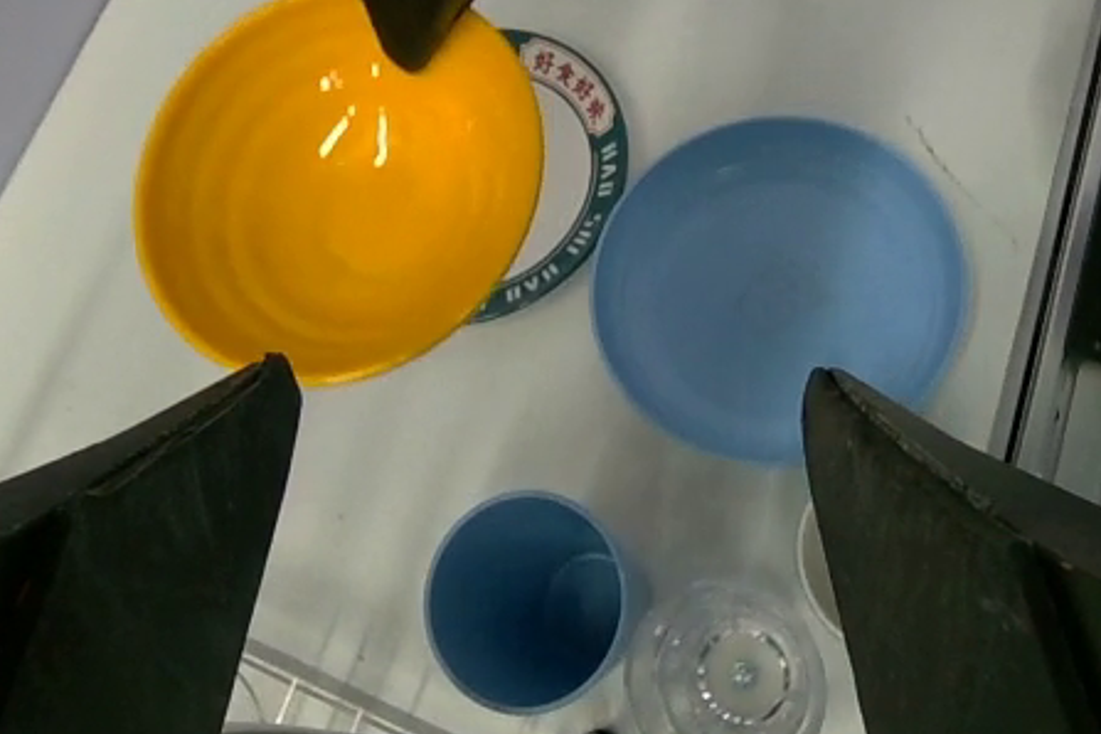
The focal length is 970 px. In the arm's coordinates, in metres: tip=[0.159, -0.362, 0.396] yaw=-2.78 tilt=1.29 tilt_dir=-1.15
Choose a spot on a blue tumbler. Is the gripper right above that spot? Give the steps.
Blue tumbler: at (528, 602)
Where the gripper would land: (733, 595)
Error right in the picture ≈ -0.096 m
Error up in the picture ≈ -0.007 m
Picture right, in the arm's axes = (cos(yaw), sin(yaw)) = (cos(-2.78), sin(-2.78)) = (-0.935, -0.354)
Picture up, in the arm's axes = (-sin(yaw), cos(yaw)) = (0.354, -0.935)
Move = error right * picture right + error up * picture up = -0.096 * (-0.935, -0.354) + (-0.007) * (0.354, -0.935) = (0.087, 0.041) m
New position = tip + move = (0.159, -0.362) + (0.087, 0.041) = (0.246, -0.321) m
Length of the move = sqrt(0.087^2 + 0.041^2) = 0.096 m
Lined up (within 0.02 m)? 0.096 >= 0.02, so no
